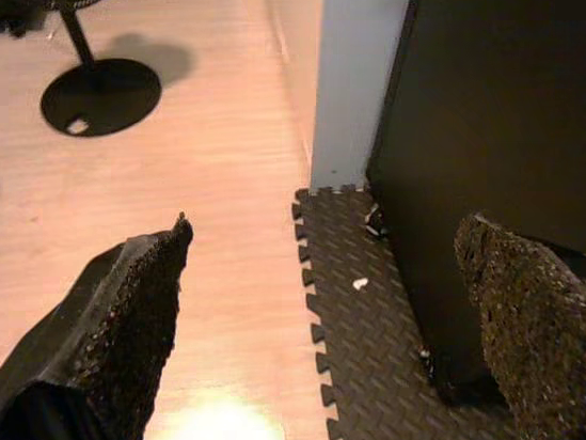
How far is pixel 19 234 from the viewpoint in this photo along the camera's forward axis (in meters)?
0.957

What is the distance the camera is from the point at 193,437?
75.1cm

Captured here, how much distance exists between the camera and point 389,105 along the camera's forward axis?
2.621 ft

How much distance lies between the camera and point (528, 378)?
3.18 inches

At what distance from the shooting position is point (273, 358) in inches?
32.33

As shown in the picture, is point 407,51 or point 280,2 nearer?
point 407,51

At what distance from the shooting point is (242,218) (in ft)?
3.254

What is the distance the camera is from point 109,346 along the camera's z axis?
0.219 feet

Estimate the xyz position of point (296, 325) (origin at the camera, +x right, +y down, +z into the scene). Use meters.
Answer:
(0.005, 0.205, 0.857)

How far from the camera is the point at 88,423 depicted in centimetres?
6.3

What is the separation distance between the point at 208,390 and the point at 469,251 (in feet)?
2.536

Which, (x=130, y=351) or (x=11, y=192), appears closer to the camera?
(x=130, y=351)

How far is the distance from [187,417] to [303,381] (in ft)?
0.699

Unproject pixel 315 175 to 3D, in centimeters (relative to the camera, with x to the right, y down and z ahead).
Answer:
(4.9, -10.0, 98.2)

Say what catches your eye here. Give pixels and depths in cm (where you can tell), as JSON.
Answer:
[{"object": "mat", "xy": [367, 347], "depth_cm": 81.5}, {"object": "dark cabinet", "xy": [494, 144]}]

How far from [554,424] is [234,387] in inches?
30.87

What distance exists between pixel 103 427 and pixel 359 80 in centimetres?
77.8
